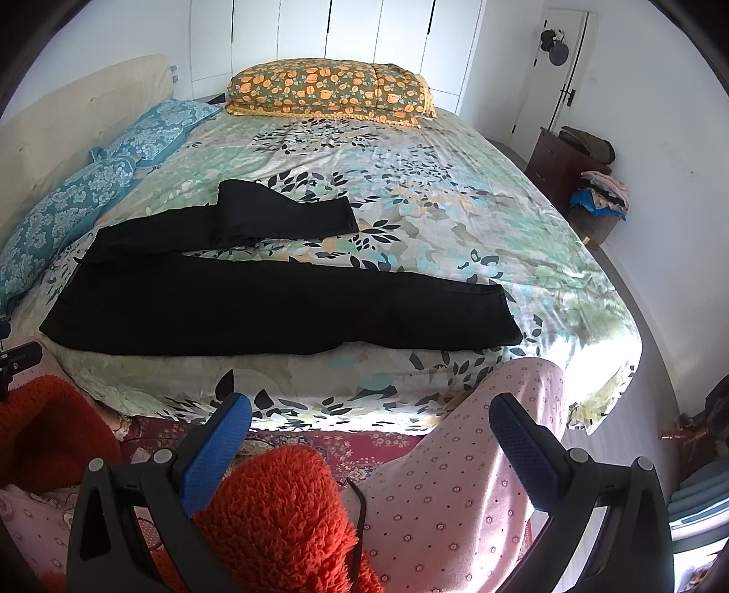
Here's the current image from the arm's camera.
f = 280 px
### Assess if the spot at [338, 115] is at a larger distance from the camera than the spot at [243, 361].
yep

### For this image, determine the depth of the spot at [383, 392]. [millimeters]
364

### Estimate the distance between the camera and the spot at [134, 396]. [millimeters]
355

